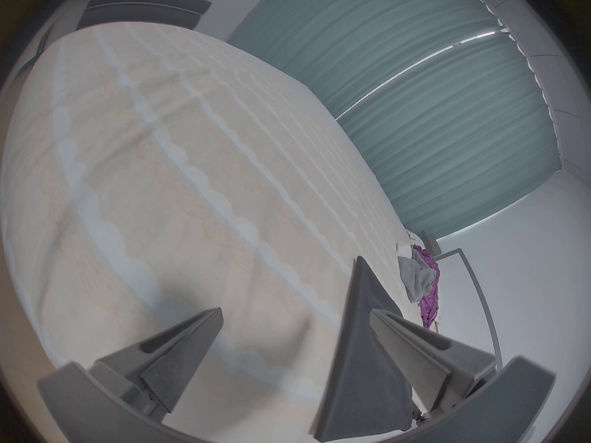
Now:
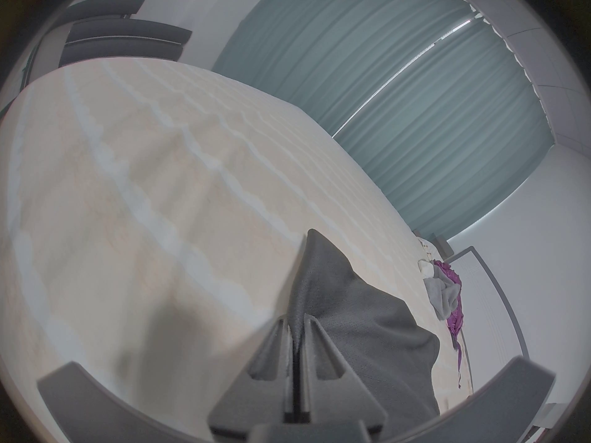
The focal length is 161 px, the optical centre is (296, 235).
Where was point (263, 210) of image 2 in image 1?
[224, 126]
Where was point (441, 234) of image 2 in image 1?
[431, 233]
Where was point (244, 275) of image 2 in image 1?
[191, 149]
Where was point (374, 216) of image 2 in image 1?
[352, 182]
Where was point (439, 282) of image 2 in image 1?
[414, 263]
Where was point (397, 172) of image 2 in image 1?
[395, 163]
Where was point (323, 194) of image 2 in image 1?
[293, 140]
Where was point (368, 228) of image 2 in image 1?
[337, 183]
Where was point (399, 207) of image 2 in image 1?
[393, 198]
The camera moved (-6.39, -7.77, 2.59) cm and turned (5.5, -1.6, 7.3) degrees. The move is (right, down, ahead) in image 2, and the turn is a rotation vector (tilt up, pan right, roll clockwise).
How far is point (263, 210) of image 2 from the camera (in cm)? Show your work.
In image 1: (224, 126)
Lens distortion: too large to triangulate
Depth ≈ 14.4 cm
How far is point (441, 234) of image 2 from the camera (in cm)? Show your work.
In image 1: (431, 233)
Lens distortion: too large to triangulate
Depth ≈ 146.9 cm
